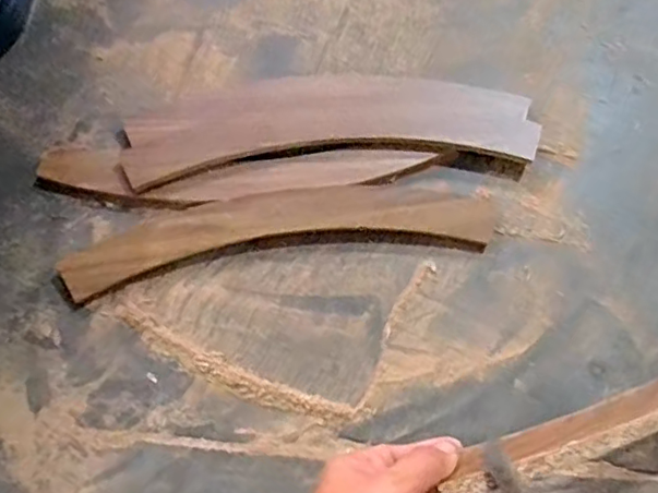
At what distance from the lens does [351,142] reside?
68.7 cm

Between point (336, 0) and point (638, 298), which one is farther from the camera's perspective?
point (336, 0)

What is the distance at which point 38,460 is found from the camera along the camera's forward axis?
0.59m

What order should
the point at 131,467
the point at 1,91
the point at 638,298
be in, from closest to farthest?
the point at 131,467
the point at 638,298
the point at 1,91

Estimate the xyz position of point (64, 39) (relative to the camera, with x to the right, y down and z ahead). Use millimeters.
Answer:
(-312, -244, 750)

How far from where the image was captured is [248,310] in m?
0.64

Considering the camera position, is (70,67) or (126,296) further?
(70,67)

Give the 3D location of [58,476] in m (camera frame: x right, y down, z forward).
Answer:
(-0.251, 0.213, 0.589)

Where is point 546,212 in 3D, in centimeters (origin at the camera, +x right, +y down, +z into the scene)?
(23.2, -3.7, 67.9)

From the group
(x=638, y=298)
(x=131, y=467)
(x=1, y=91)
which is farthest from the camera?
(x=1, y=91)

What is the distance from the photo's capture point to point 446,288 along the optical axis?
0.65 m

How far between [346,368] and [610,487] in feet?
0.88

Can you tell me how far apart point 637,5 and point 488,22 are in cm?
18.3

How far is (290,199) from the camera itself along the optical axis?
26.28 inches

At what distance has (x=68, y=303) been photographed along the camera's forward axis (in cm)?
64.5

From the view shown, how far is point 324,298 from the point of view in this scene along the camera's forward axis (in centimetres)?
64.8

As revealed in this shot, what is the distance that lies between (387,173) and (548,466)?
369mm

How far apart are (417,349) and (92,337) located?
32.5 cm

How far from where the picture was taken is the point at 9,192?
68.9 centimetres

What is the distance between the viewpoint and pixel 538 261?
0.66m

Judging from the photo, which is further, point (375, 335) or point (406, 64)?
point (406, 64)

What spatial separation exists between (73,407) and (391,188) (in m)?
0.39

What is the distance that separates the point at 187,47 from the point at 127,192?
0.20m
